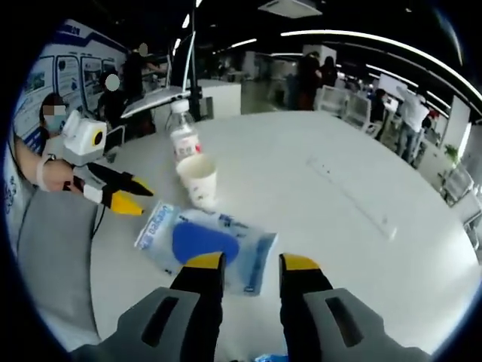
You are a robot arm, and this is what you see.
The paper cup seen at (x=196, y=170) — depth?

28.8 cm

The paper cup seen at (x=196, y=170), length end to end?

10.0 cm

